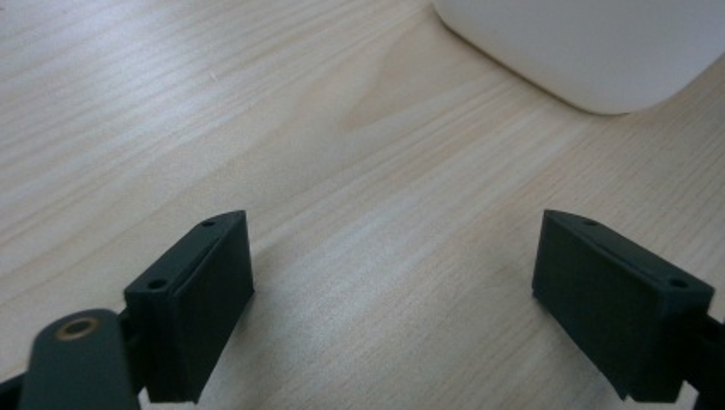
Depth to the spot at (571, 284), please. A rough figure will do. Write numbers in words.
Answer:
eight centimetres
i need the depth for the spot at (619, 347)
A rough figure will do. Write numbers in words.
Answer:
seven centimetres
Find the distance between the spot at (86, 55) and the camera. A rough figure will do. Write numbers in words.
Answer:
fifteen centimetres
Judge whether the spot at (154, 207) lies more than 7 centimetres away from the camera. (yes/no)
Answer:
yes
